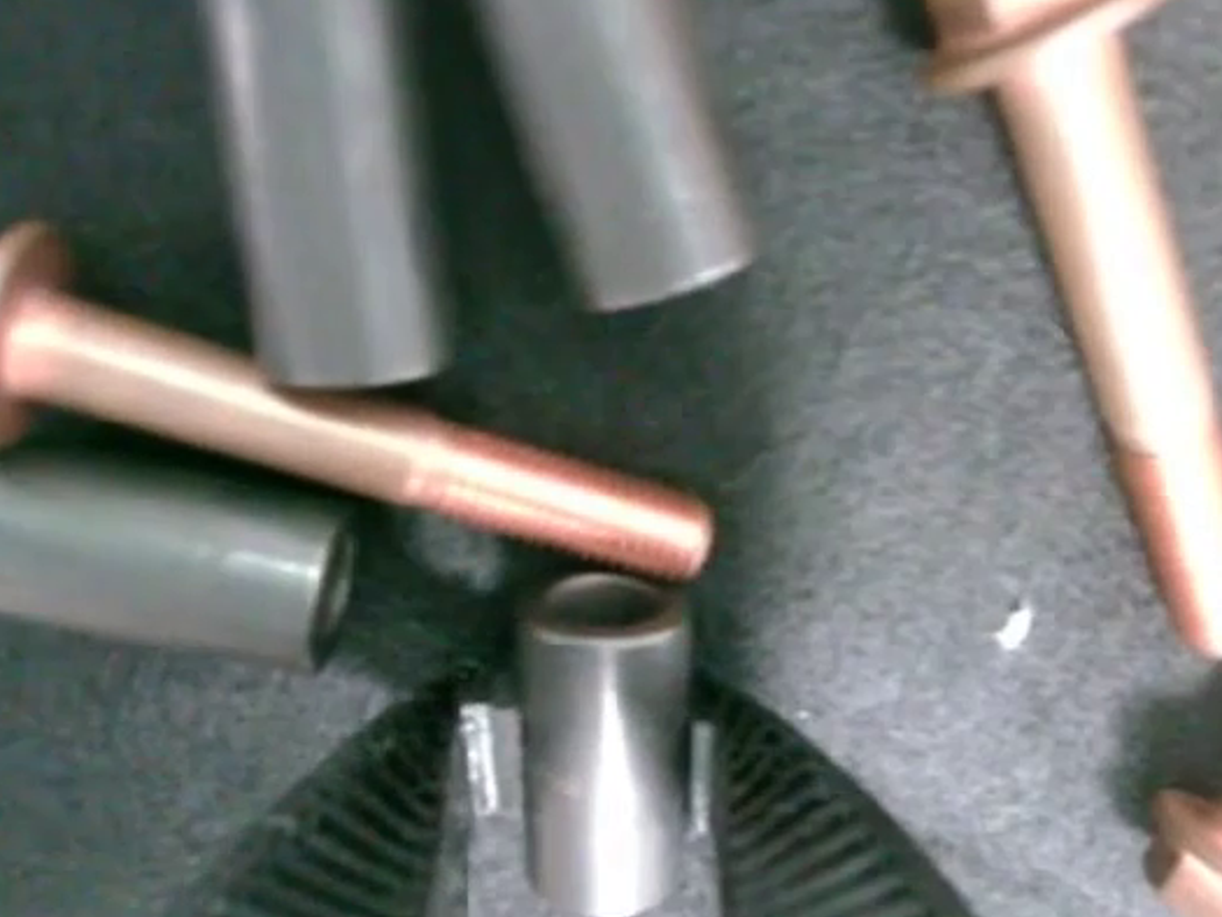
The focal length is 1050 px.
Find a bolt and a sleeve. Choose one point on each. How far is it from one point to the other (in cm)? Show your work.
Bolt: at (294, 420), depth ≈ 11.9 cm
Sleeve: at (606, 778), depth ≈ 11.8 cm
Offset in the image plane ≈ 5.3 cm
Depth offset = 11.9 - 11.8 = 0.1 cm
Total distance = √(offset in the image plane² + depth offset²) = √(5.3² + 0.1²) = 5.3 cm
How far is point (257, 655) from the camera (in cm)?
12.5
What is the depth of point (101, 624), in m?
0.125
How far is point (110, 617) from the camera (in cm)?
12.4
